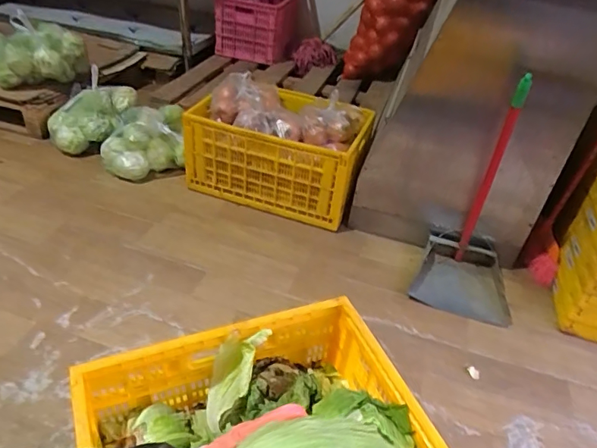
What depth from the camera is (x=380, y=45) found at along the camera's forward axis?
2.192 metres

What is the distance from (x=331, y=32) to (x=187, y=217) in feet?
4.823

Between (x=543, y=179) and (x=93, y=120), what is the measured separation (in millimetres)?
1900

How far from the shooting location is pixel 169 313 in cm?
133.0

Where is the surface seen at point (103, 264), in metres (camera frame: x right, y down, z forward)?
(-0.599, 0.126, 1.452)

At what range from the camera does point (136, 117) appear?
81.87 inches

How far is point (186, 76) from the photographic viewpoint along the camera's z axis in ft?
8.397

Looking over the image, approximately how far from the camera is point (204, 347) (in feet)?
2.048

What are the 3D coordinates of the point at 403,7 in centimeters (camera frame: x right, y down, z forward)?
(43.3, -89.9, 199.0)

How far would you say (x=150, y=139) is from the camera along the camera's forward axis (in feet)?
6.574

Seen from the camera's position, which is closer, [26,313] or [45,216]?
[26,313]

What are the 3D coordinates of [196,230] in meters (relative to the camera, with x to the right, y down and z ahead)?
(-0.340, 0.020, 1.575)

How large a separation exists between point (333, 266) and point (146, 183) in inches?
35.52

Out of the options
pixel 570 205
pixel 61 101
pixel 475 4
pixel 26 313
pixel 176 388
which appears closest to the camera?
pixel 176 388

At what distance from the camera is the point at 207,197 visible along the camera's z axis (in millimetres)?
1774

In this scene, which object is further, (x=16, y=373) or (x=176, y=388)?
(x=16, y=373)

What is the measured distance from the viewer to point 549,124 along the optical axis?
127.0 cm

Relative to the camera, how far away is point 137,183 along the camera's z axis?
194.6 centimetres

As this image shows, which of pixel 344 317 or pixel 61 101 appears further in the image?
pixel 61 101

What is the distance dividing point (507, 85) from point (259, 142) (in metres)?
0.738

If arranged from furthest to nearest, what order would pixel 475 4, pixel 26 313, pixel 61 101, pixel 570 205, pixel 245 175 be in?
pixel 61 101
pixel 245 175
pixel 570 205
pixel 26 313
pixel 475 4

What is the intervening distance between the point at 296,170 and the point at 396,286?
0.480m

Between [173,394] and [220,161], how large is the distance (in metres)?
1.110
